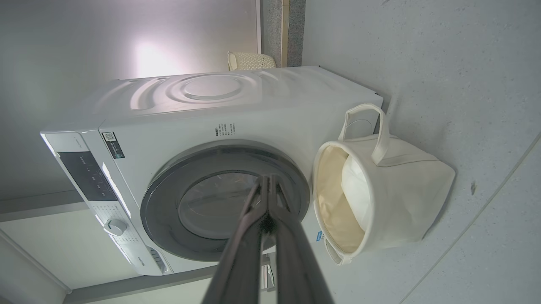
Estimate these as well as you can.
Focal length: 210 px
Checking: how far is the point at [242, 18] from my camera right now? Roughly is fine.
116 centimeters.
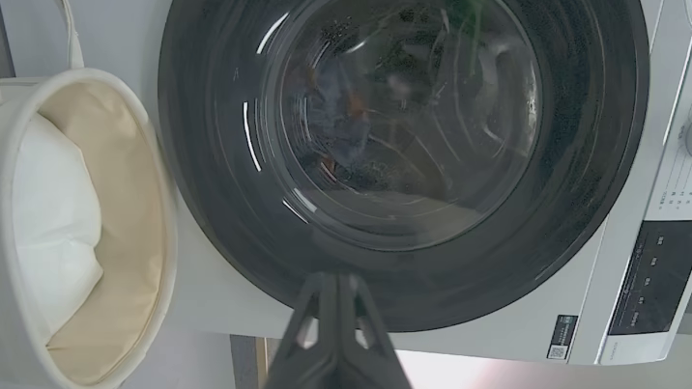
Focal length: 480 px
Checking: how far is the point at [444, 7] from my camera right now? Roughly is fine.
49 centimeters.
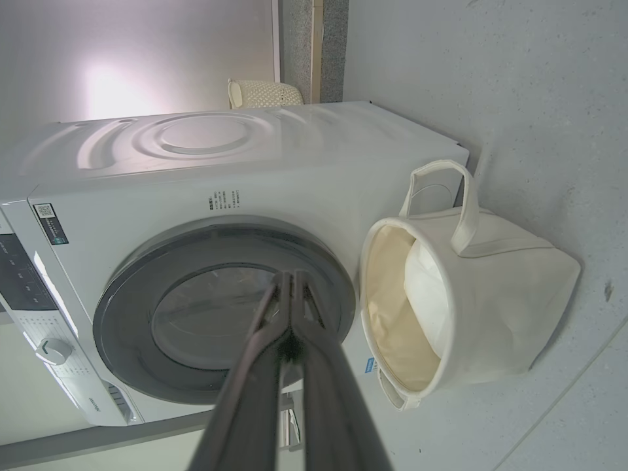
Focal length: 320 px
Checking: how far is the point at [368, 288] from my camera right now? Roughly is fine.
65 centimeters.
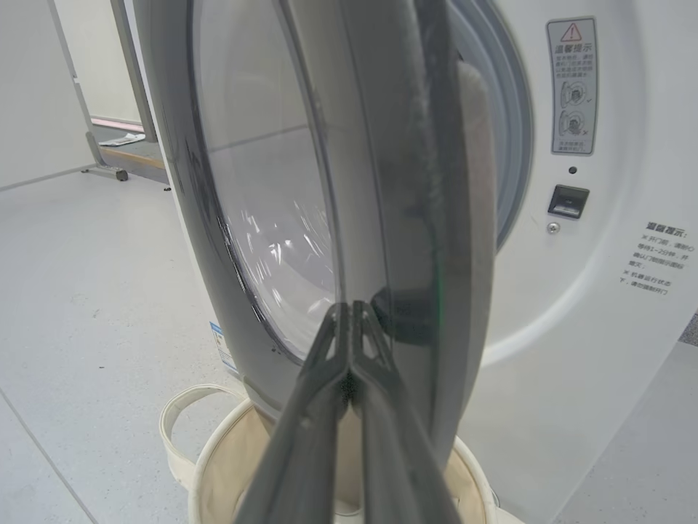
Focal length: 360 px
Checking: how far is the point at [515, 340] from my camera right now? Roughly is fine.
30 centimeters.
